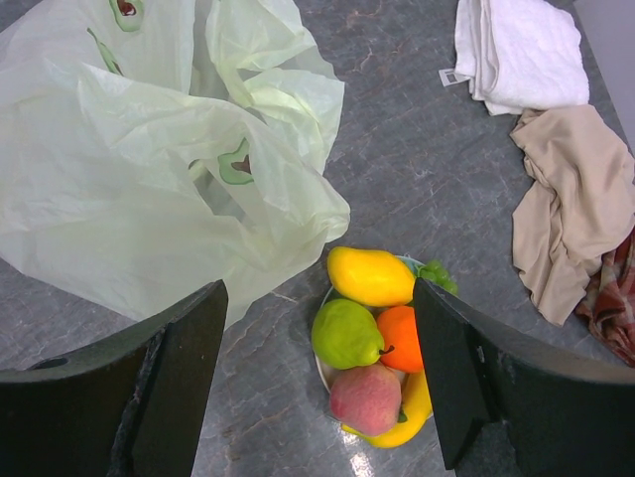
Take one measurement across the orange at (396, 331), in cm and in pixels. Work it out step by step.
True span ≈ 6.8 cm
Edges: (392, 308), (403, 371)
Span in pixels = sqrt((403 - 392)^2 + (371 - 308)^2) = 64 px
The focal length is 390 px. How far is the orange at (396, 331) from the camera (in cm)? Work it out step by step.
Depth = focal length * true span / span in pixels = 390 * 6.8 / 64 = 41.4 cm
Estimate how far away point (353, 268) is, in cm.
42.1
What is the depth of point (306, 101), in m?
0.36
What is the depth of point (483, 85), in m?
0.59
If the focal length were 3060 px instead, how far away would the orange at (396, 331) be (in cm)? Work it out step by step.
Depth = focal length * true span / span in pixels = 3060 * 6.8 / 64 = 325.1 cm
